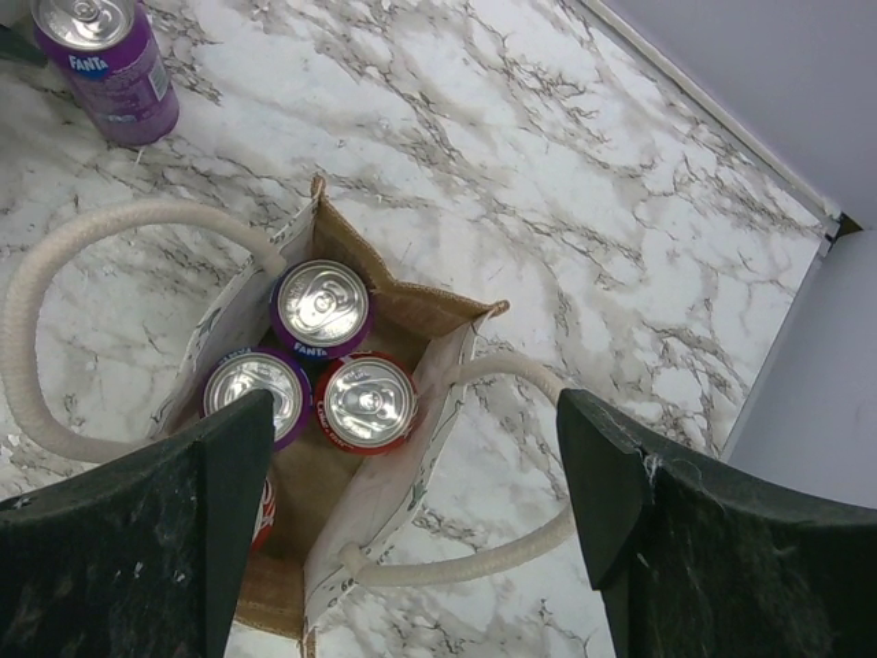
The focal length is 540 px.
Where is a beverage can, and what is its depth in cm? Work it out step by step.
Location: (366, 394)
Opposite edges: (366, 352), (366, 454)
Size in the image = 454 − 352 = 102 px
Actual size ≈ 6.1 cm
Depth = focal length × actual size ÷ size in the image = 540 × 6.1 ÷ 102 = 32.3 cm
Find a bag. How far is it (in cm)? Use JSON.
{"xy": [346, 503], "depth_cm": 37.4}
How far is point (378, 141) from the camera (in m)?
0.48
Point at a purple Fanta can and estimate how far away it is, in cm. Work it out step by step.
Location: (102, 44)
Opposite edges: (67, 81), (156, 48)
Size in the image = √((156 − 67)² + (81 − 48)²) = 95 px
Actual size ≈ 5.8 cm
Depth = focal length × actual size ÷ size in the image = 540 × 5.8 ÷ 95 = 33.0 cm
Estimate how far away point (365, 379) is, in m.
0.33
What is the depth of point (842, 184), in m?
0.59
